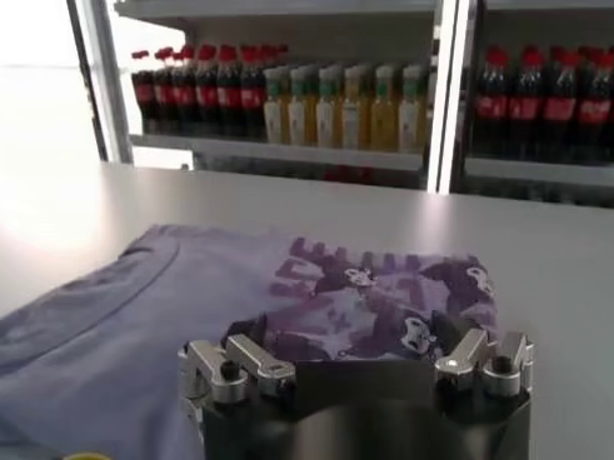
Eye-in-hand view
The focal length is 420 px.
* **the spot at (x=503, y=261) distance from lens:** 0.348m
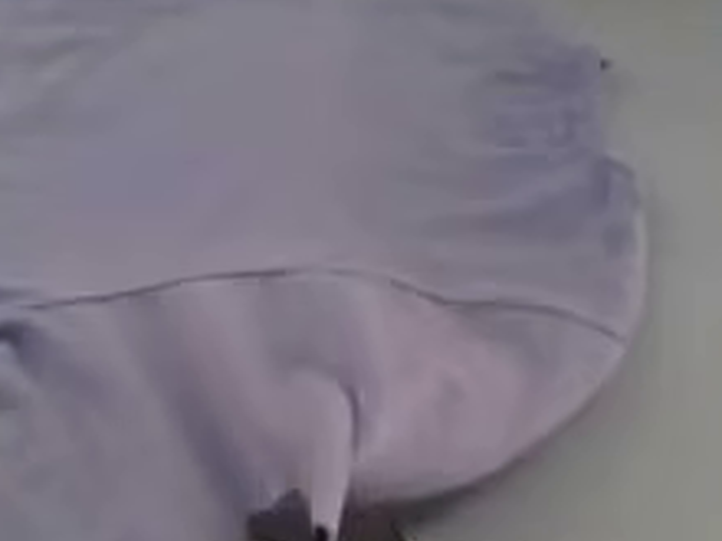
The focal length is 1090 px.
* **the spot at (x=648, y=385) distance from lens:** 0.349m
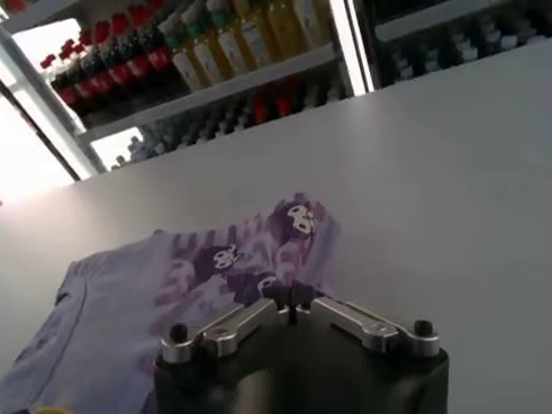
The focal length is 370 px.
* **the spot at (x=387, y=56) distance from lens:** 1.073m
